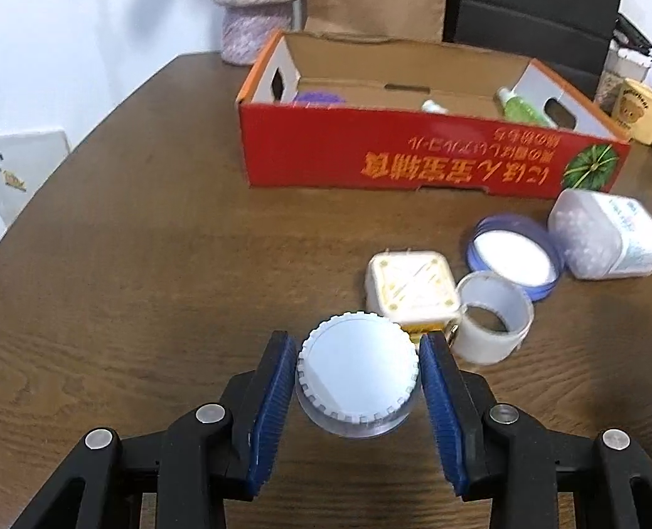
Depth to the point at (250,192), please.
28.4 cm.
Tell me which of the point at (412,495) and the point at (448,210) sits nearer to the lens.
The point at (412,495).
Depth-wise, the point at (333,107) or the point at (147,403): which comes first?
The point at (147,403).
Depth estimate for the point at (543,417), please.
16.4 cm.
